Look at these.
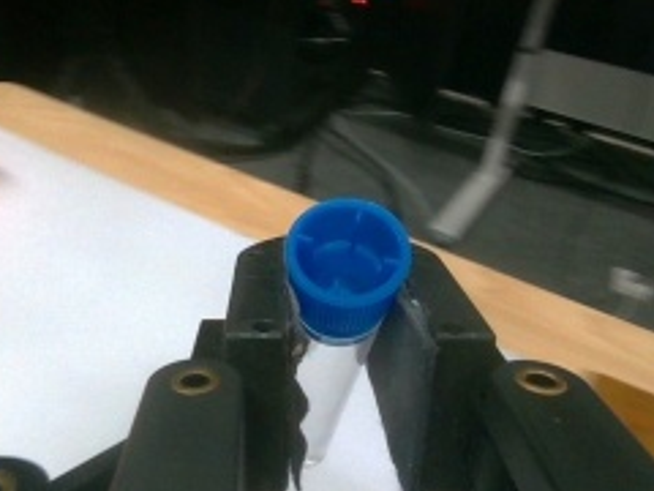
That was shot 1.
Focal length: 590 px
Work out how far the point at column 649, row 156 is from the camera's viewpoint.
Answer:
198.1 cm
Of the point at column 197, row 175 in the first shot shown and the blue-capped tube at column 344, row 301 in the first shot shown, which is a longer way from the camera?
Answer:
the point at column 197, row 175 in the first shot shown
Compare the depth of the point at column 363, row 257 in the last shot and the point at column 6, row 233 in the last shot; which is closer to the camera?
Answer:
the point at column 363, row 257 in the last shot
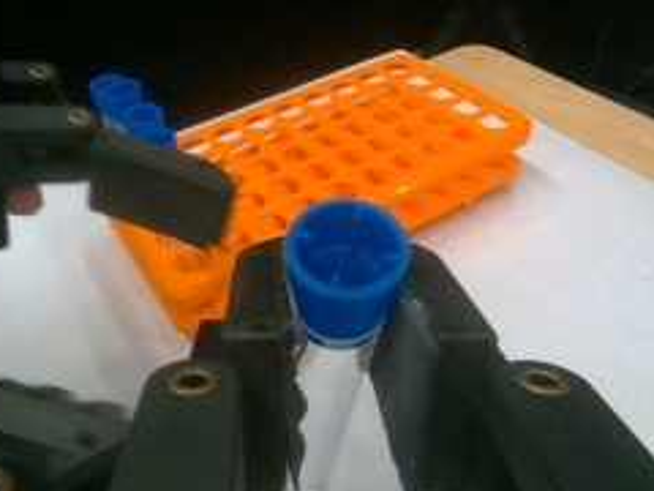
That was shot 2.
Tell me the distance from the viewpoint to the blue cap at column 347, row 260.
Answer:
8.7 cm
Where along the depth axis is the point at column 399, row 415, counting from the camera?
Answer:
8.6 cm
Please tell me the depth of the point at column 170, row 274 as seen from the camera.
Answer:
27.7 cm
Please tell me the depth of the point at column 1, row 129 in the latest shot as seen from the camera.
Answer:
14.2 cm
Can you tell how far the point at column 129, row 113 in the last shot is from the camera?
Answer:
24.5 cm
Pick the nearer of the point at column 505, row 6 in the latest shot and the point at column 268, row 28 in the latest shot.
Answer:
the point at column 268, row 28 in the latest shot
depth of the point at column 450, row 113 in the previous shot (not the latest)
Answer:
209.7 cm
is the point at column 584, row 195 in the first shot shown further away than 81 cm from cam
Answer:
yes
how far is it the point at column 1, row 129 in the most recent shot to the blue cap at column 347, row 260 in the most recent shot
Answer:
10.6 cm
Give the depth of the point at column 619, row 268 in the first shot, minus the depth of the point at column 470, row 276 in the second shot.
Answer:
117.0 cm
